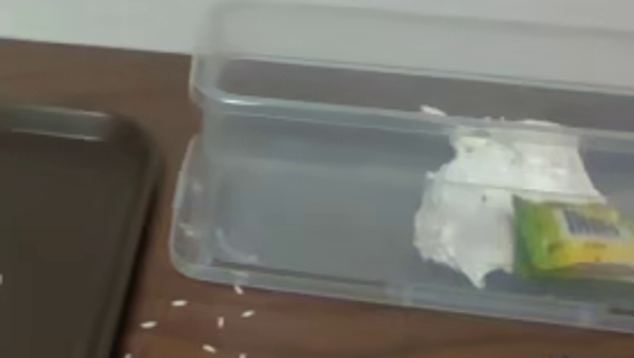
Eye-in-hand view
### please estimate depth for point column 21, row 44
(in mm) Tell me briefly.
About 585 millimetres from the camera.

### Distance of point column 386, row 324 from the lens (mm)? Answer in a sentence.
It's 373 millimetres away.

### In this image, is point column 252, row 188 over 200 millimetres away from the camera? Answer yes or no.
yes

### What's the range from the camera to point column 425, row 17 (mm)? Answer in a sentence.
I'd say 605 millimetres.

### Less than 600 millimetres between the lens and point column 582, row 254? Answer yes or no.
yes

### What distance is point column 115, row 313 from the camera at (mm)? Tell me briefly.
Looks like 336 millimetres.

